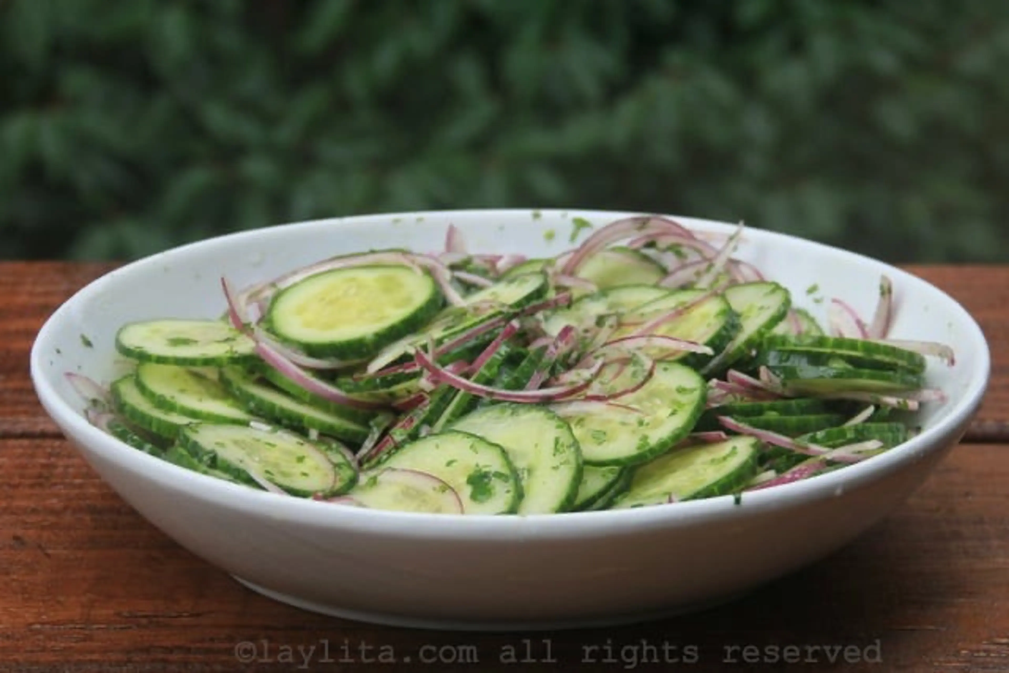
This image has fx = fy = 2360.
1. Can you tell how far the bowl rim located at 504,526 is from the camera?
58.6 cm
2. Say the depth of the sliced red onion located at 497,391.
68.8 cm
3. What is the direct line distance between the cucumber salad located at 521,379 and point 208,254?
16.9 cm
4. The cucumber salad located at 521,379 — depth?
69.8 cm
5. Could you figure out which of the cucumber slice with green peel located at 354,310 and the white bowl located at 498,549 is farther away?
The cucumber slice with green peel
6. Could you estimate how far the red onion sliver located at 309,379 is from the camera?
70.2 cm
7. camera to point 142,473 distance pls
62.0 cm
